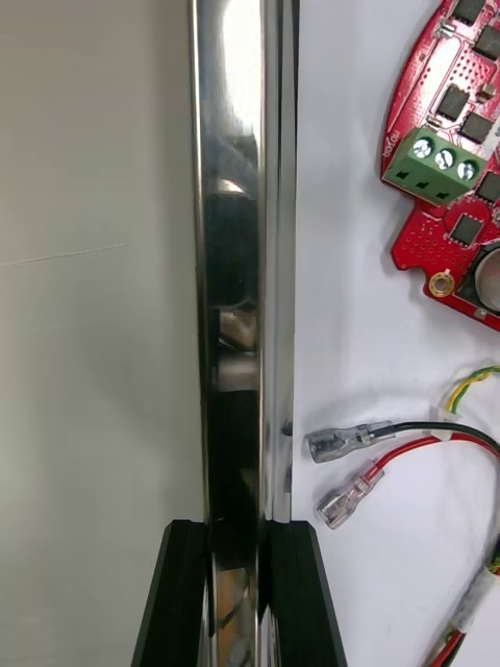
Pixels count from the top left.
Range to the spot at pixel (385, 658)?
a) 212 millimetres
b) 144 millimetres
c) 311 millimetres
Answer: b)
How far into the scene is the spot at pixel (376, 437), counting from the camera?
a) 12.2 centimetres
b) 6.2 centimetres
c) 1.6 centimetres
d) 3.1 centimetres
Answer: a)
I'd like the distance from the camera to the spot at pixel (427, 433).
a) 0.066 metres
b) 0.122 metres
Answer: b)
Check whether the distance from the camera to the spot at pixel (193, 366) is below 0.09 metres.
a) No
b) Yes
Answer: a)
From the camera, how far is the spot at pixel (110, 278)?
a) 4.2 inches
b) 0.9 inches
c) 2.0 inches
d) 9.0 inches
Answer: a)
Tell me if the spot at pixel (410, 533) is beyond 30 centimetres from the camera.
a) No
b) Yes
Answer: a)
